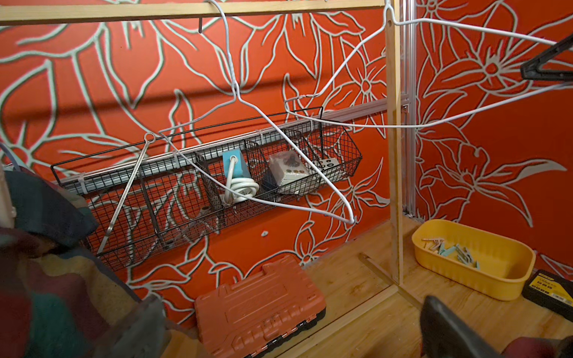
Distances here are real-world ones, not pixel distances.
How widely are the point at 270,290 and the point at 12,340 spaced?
518mm

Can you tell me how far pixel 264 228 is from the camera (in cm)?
70.5

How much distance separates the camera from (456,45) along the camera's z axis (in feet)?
2.278

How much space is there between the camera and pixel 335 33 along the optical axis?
66.3cm

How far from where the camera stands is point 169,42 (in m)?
0.489

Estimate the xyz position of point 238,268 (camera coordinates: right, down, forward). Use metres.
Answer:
(-0.126, 0.222, 0.692)

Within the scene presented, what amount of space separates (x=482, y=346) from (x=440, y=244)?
0.789 metres

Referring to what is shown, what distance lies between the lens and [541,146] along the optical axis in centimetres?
60.0

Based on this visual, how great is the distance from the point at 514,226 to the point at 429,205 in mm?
254

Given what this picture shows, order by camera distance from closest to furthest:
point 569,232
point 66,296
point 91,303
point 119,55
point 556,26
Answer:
point 66,296
point 91,303
point 119,55
point 556,26
point 569,232

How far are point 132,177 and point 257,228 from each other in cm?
33.4

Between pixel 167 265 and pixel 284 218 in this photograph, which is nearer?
pixel 167 265

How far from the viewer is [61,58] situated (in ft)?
1.390

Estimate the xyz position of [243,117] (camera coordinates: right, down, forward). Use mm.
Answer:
(-101, -139, 597)

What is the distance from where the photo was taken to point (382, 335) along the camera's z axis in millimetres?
539

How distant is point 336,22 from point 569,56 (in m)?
0.511

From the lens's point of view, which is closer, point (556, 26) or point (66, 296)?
point (66, 296)

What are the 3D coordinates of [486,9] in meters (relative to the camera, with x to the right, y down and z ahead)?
(0.508, -0.403, 0.607)

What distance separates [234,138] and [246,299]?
353 mm

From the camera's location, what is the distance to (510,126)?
0.640 m

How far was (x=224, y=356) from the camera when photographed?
1.627ft

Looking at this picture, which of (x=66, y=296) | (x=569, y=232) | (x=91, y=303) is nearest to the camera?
(x=66, y=296)
